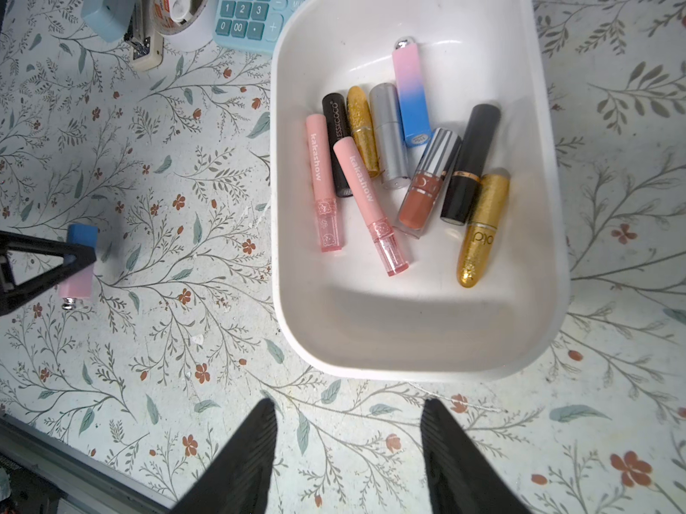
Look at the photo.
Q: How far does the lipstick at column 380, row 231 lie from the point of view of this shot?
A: 21.7 cm
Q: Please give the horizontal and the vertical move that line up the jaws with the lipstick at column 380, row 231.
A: 1.9 cm to the right, 0.4 cm up
